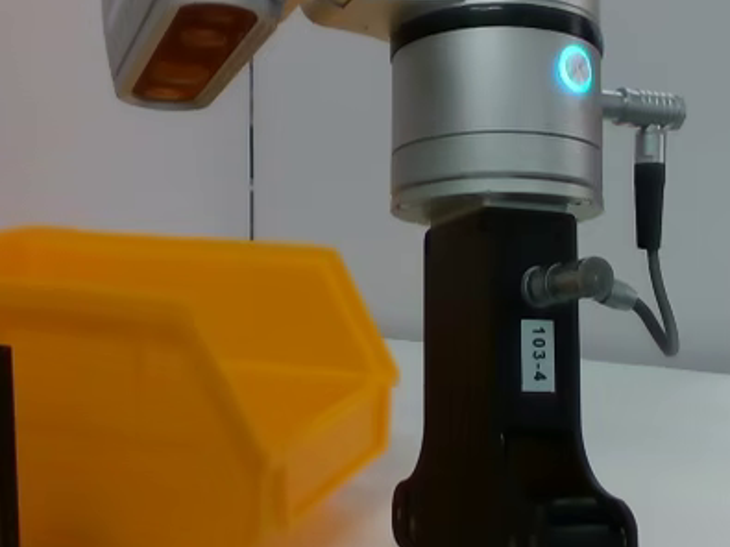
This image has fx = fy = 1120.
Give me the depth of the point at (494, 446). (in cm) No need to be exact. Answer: 27 centimetres
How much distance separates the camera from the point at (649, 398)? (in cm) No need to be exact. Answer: 72 centimetres
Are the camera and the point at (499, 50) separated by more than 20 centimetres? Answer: Yes
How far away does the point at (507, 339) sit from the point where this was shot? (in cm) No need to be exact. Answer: 27 centimetres
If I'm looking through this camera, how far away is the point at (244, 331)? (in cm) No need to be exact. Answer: 56 centimetres
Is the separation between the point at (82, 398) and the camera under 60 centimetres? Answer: Yes
